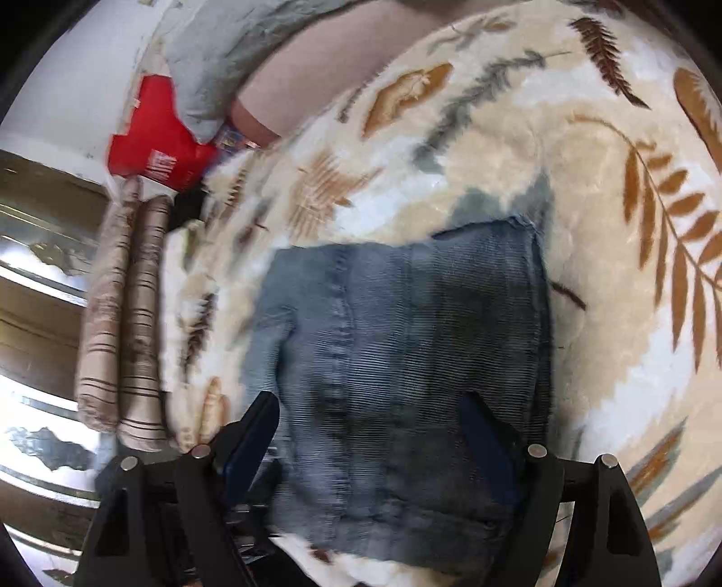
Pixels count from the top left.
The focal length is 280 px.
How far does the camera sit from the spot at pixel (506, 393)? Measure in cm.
10.7 cm
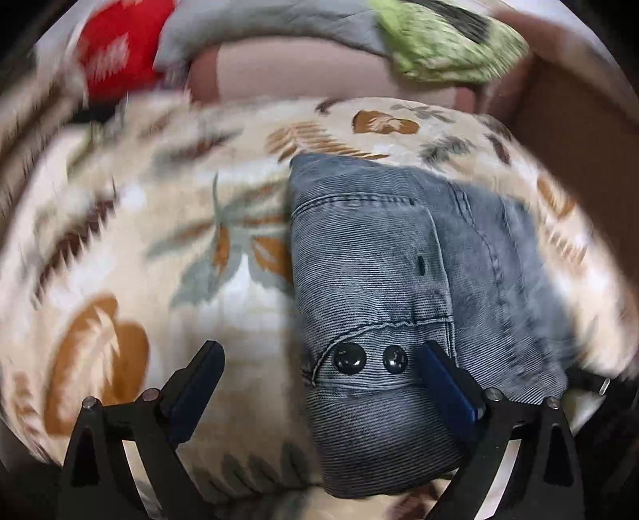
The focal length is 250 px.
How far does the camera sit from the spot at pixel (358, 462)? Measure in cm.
8.2 cm
